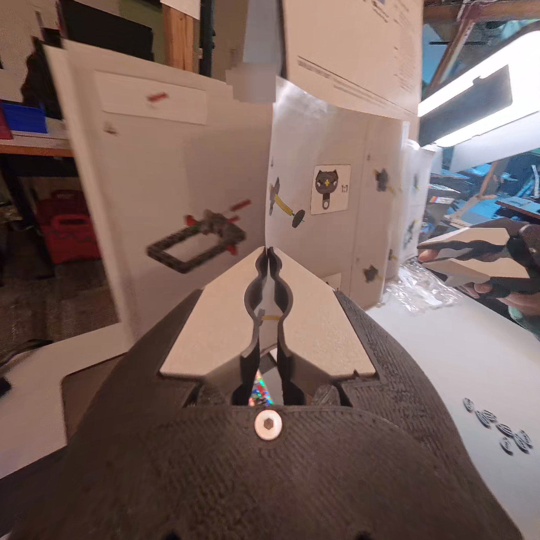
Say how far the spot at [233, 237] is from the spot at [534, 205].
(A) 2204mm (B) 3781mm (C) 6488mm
(B) 3781mm
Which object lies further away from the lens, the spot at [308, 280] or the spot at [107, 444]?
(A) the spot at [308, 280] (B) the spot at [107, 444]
(A) the spot at [308, 280]
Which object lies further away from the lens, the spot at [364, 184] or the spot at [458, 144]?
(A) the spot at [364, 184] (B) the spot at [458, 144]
(B) the spot at [458, 144]
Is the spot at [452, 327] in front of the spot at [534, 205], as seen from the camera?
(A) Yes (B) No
(A) Yes
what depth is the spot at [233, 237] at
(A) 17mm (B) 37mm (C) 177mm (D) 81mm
(C) 177mm
